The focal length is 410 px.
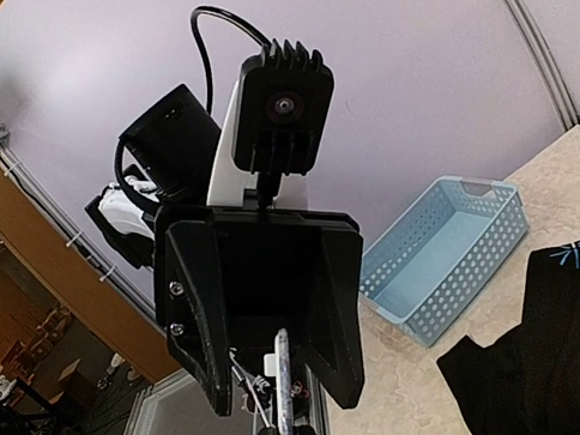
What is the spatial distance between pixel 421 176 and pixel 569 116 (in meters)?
0.377

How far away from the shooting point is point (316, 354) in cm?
18.0

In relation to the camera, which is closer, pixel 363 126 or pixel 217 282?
pixel 217 282

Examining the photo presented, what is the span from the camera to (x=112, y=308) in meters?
1.664

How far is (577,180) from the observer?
602mm

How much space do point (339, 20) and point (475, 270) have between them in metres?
0.480

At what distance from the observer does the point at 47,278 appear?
147.3 cm

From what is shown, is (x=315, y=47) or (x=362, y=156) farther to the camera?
(x=362, y=156)

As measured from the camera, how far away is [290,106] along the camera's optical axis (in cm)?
15.1

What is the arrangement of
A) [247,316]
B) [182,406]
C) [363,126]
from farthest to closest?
[182,406] → [363,126] → [247,316]

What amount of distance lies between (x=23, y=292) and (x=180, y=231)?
17.984 feet

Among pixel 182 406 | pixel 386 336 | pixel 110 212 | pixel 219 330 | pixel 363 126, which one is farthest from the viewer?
pixel 182 406

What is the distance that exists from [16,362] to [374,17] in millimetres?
5272

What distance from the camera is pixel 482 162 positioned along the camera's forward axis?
788 millimetres

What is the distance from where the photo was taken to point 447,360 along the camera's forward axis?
515 millimetres

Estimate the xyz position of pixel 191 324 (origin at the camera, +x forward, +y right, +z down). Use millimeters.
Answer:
(174, -44, 47)

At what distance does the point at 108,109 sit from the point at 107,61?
93 millimetres

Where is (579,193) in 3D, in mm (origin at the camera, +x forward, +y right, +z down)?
(574, 491, -44)

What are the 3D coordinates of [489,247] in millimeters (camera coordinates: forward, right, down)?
(566, 301, 43)

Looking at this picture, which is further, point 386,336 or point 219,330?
point 386,336

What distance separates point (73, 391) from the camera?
3.159 meters

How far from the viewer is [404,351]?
0.590 m

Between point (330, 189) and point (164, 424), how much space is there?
25.25 inches
